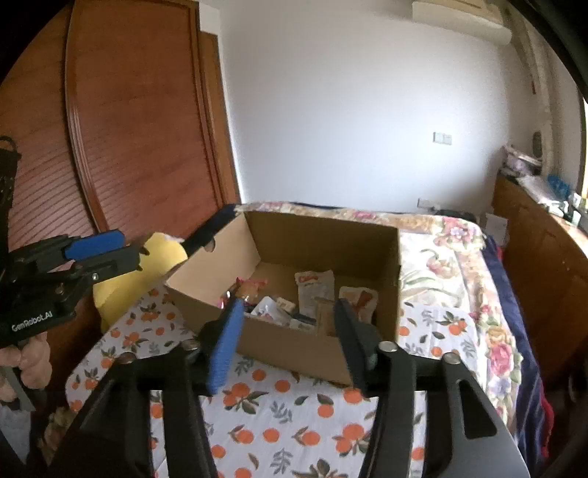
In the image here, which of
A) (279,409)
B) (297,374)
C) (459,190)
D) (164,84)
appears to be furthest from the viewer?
(459,190)

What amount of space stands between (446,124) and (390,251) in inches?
67.57

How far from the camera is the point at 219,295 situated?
38.5 centimetres

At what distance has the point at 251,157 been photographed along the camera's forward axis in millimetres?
2106

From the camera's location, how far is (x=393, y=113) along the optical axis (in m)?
1.43

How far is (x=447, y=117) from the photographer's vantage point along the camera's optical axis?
4.104 ft

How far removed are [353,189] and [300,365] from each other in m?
1.87

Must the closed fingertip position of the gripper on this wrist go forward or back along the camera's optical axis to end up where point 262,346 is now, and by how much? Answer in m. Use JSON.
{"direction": "forward", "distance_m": 0.131}

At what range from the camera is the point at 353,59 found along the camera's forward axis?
129.0cm

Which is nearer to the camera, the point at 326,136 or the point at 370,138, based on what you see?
the point at 370,138

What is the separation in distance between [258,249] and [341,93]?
1654 mm

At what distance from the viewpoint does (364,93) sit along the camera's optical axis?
56.21 inches

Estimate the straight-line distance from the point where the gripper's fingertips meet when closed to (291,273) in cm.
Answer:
33.7

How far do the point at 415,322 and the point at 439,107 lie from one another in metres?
1.79

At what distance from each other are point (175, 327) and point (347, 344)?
377mm

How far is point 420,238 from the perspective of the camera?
0.97 metres

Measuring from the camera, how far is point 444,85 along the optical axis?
1.11 metres

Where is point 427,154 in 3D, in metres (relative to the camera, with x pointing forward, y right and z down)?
(1.490, 1.133, -0.724)

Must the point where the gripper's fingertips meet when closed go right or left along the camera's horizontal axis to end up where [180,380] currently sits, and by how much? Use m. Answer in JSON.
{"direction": "left", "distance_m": 0.034}

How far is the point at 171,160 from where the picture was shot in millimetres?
871

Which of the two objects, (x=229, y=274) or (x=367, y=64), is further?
(x=367, y=64)

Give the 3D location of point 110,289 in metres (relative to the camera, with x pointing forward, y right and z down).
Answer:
(0.517, -0.534, 0.138)

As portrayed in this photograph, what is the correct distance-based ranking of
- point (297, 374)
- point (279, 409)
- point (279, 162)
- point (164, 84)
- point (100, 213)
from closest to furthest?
point (279, 409)
point (297, 374)
point (100, 213)
point (164, 84)
point (279, 162)

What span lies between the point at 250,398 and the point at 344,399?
125 mm

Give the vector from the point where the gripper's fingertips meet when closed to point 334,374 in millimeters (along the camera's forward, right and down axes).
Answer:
(114, 56, 125)

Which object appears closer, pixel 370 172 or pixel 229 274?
pixel 229 274

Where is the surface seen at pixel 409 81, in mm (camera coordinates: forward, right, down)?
(1225, 940, -1256)
